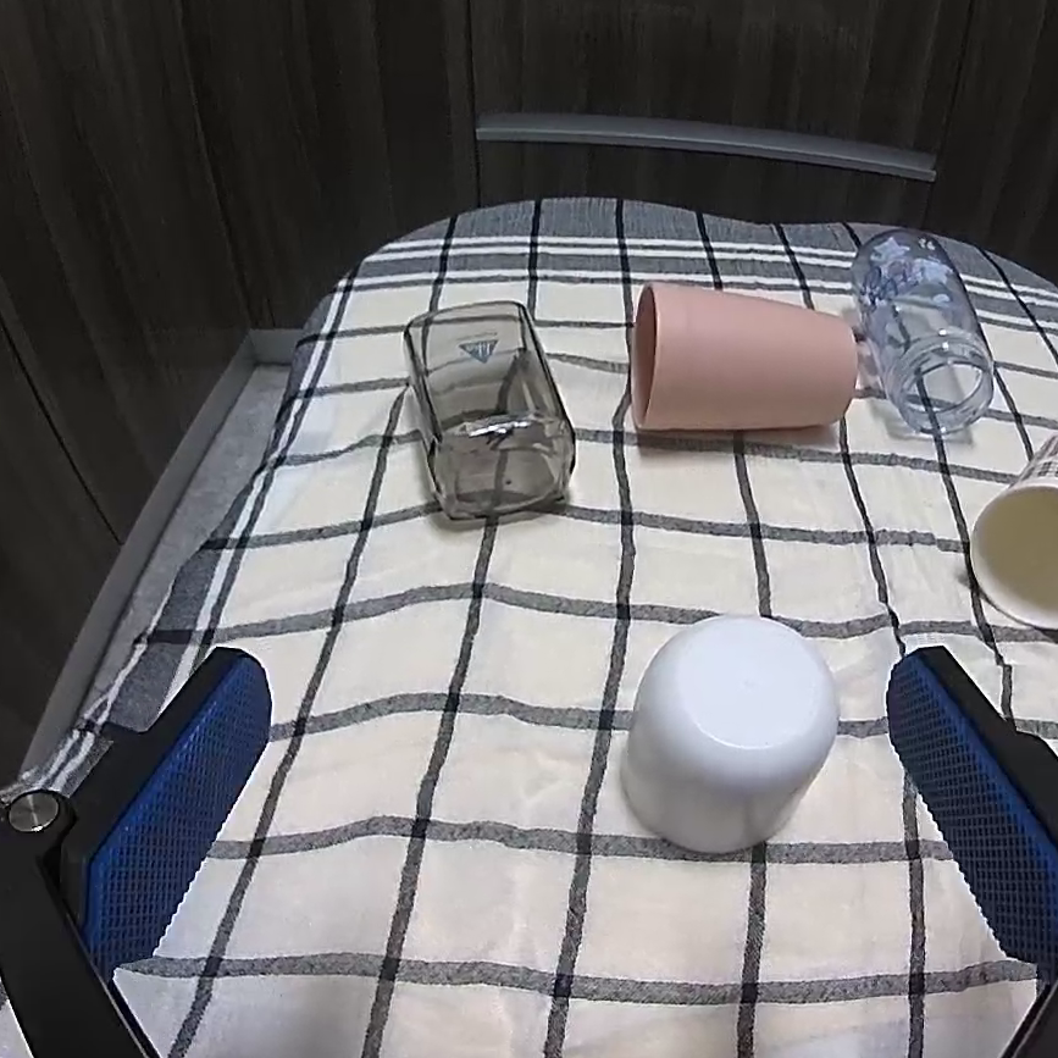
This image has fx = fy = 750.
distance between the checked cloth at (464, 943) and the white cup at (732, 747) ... 111 mm
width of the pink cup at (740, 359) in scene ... 67 mm
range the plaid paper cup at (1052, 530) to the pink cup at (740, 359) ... 164 mm
